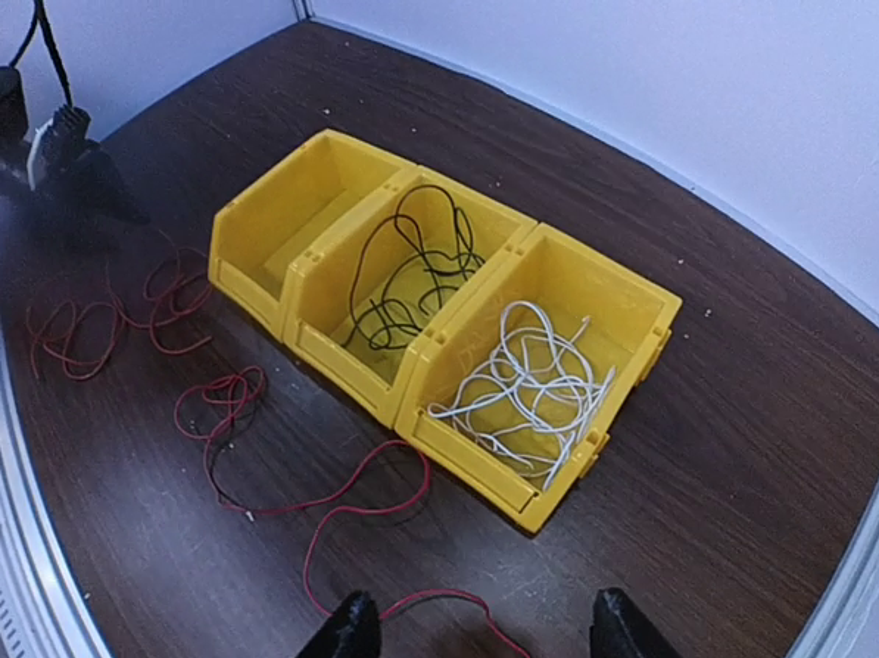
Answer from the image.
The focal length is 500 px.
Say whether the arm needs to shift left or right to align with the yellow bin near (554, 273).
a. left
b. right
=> b.
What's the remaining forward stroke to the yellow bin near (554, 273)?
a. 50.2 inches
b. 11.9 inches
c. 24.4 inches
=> b.
